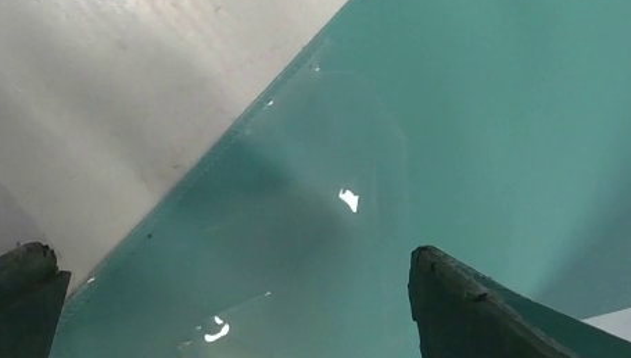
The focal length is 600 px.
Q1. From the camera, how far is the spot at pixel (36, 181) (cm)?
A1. 13.7 centimeters

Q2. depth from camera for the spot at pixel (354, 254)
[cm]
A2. 19.1 centimeters

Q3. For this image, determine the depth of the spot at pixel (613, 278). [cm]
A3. 26.0 centimeters

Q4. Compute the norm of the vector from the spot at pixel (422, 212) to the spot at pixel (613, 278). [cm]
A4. 11.2 centimeters

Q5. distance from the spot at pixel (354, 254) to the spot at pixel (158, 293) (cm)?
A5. 6.3 centimeters

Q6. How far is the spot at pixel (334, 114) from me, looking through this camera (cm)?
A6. 17.0 centimeters

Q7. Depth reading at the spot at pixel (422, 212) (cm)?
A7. 19.8 centimeters

